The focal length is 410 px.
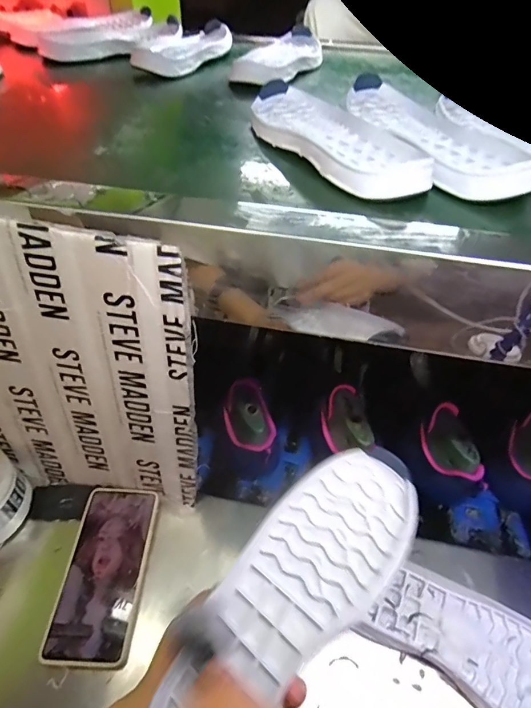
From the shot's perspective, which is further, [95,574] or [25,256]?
[95,574]

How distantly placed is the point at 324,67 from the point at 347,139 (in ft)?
1.183

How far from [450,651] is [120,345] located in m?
0.421

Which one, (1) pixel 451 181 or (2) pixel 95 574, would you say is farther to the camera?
(2) pixel 95 574

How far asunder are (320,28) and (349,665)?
1.438m

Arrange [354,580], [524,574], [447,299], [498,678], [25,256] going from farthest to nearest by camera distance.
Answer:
[447,299]
[524,574]
[498,678]
[25,256]
[354,580]

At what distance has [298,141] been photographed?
0.385 m

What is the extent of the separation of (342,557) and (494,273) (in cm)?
48.3

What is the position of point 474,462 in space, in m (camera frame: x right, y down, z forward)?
(0.249, 0.129, 0.491)

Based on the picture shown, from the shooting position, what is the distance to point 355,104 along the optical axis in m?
0.474

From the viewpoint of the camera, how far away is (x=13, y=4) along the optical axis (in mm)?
901

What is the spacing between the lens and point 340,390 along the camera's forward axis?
0.539 meters

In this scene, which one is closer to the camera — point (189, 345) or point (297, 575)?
point (297, 575)

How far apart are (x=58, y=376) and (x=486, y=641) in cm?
49.0

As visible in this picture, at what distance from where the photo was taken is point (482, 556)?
465 millimetres

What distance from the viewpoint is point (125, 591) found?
1.377ft

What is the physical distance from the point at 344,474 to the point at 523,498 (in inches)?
14.36

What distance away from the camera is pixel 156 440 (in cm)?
42.9

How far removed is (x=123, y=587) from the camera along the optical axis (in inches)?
16.62

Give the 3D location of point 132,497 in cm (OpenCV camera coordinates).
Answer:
(-15.6, 16.8, 48.4)

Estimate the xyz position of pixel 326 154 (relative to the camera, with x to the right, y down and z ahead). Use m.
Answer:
(0.053, -0.174, 0.359)

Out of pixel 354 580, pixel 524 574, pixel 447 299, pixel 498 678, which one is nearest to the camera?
pixel 354 580

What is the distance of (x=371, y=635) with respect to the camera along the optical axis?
0.403 meters
